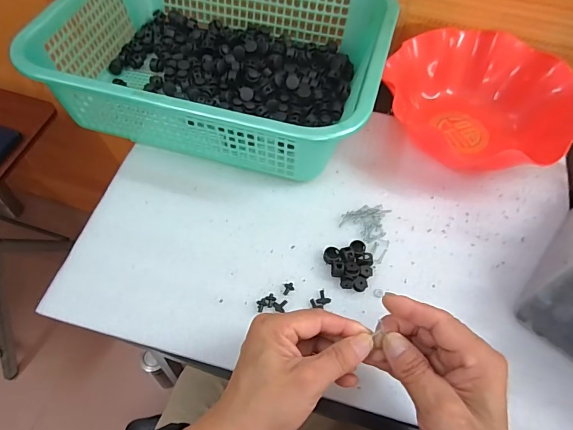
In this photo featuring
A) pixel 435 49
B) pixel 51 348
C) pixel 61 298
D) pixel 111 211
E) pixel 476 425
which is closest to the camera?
pixel 476 425

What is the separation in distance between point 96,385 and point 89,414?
8.4 cm

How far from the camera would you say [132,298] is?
38.4 centimetres

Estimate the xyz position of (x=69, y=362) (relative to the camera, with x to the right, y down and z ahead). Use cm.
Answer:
(-63.9, 43.3, 107.6)

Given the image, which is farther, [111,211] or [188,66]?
[188,66]

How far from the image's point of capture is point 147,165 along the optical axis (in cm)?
48.1

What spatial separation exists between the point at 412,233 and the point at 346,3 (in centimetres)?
32.4

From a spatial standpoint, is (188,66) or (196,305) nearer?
(196,305)

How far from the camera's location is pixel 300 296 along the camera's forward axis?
398 millimetres

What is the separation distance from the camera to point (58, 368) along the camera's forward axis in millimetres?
1062

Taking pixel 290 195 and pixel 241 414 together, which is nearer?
pixel 241 414

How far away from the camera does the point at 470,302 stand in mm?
412

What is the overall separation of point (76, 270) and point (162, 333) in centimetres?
11.5

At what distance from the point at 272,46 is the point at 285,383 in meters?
0.468

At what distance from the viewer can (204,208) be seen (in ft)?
1.484

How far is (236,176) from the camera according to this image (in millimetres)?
483

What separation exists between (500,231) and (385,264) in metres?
0.139

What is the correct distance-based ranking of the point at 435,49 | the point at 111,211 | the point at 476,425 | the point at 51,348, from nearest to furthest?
the point at 476,425, the point at 111,211, the point at 435,49, the point at 51,348

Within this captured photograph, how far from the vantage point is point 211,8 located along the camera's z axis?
2.041 ft

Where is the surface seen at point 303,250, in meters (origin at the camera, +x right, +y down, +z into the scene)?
(0.016, 0.041, 0.430)

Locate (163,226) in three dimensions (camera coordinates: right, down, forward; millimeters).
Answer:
(-137, 15, 435)

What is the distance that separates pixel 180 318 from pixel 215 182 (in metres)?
0.171

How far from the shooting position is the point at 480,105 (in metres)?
0.579
